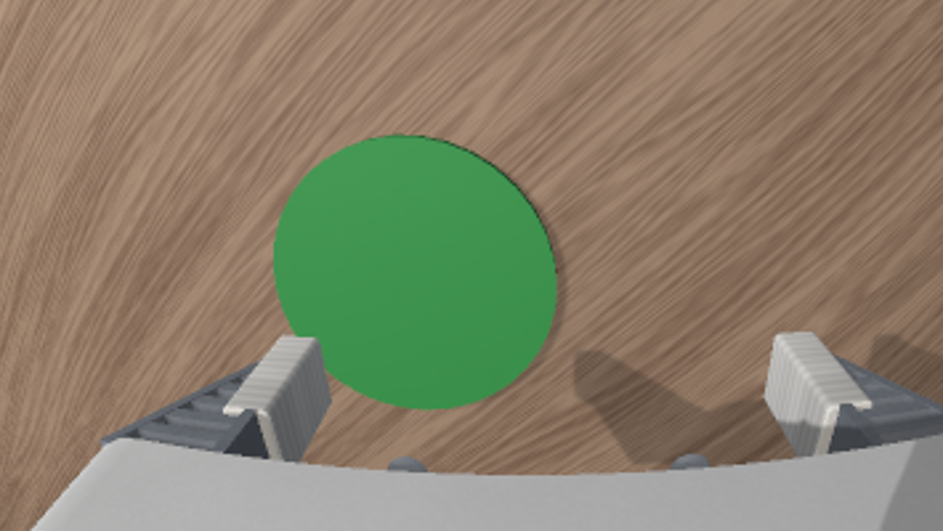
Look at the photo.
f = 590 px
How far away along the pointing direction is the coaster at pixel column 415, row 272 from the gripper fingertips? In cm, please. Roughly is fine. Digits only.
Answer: 7
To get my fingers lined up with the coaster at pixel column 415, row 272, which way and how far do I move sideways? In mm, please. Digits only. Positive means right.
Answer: -42
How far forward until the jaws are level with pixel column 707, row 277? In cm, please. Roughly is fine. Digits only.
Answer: 7
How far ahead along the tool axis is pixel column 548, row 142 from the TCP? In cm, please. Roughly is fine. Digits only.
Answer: 7
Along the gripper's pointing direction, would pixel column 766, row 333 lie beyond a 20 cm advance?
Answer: no
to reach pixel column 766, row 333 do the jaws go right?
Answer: yes
